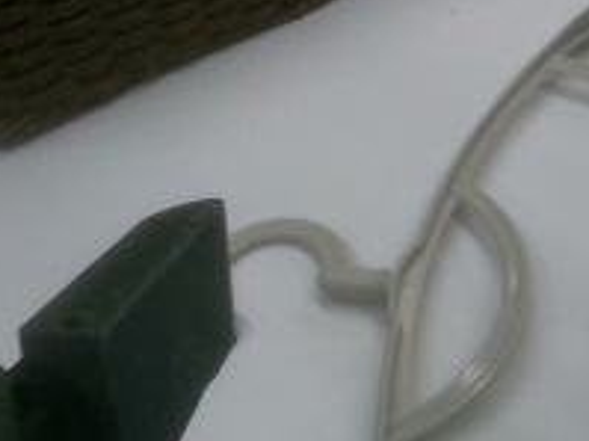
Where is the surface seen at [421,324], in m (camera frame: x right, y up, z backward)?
(0.049, -0.039, -0.243)

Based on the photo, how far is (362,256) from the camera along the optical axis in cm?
27.1

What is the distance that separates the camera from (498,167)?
29.1cm

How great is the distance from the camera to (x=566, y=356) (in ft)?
0.72

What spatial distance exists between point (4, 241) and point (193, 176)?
86 mm

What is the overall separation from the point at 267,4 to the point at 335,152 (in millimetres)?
132

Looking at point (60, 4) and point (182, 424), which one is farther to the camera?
point (60, 4)

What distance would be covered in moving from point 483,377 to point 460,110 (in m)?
0.16

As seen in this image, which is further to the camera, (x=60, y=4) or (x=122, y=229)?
(x=60, y=4)

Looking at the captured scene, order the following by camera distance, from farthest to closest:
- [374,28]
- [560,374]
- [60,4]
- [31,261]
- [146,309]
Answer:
[374,28]
[60,4]
[31,261]
[560,374]
[146,309]

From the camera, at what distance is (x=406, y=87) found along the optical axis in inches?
13.62

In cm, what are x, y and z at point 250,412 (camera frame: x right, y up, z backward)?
(-1.4, -6.6, -23.3)

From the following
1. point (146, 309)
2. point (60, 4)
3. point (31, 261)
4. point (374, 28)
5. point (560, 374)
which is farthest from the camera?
point (374, 28)

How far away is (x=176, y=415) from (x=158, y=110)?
0.30 m

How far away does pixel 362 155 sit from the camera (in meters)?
0.31

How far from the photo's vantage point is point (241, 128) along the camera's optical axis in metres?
0.34

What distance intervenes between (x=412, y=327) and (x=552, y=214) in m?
0.09

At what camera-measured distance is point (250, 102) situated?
1.178ft

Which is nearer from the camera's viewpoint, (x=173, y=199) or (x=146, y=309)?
(x=146, y=309)

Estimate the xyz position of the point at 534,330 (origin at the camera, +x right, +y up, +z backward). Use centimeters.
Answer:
(8.9, -4.1, -23.0)

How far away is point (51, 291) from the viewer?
290 millimetres

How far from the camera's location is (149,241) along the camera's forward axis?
8.9 centimetres

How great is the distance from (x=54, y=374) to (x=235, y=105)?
0.30 meters
